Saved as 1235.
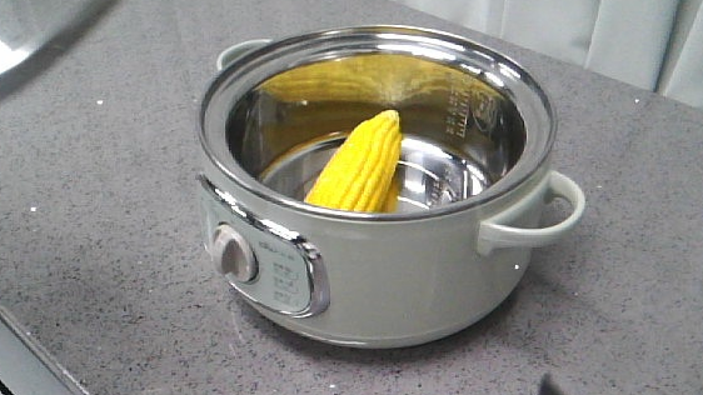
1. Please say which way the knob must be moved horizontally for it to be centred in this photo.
Right
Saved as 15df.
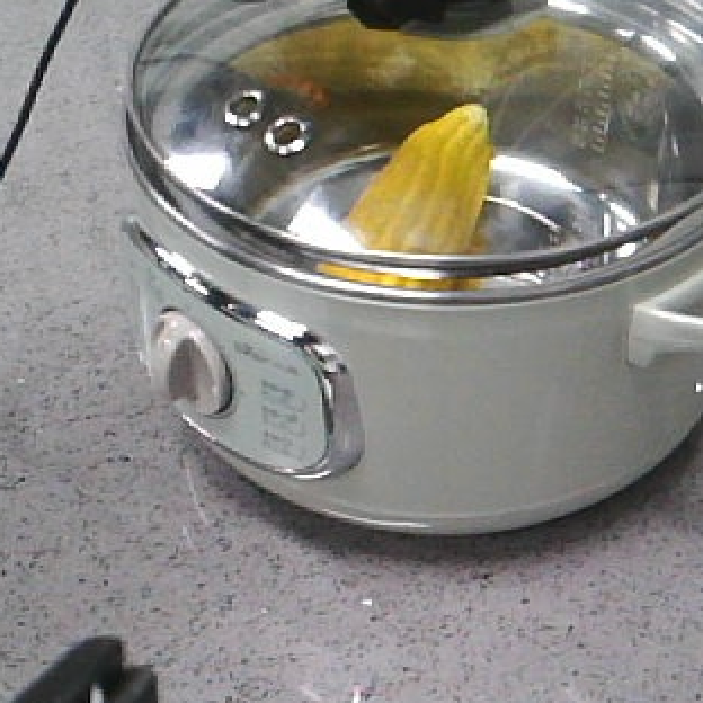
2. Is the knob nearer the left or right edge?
Left
